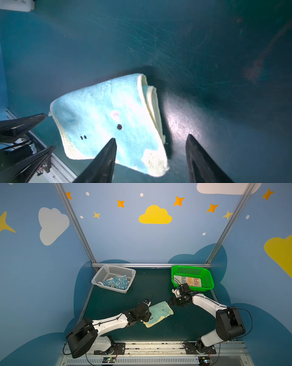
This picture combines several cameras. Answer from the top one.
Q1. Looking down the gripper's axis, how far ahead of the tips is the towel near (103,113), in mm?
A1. 68 millimetres

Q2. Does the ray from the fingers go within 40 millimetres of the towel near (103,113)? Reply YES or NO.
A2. NO

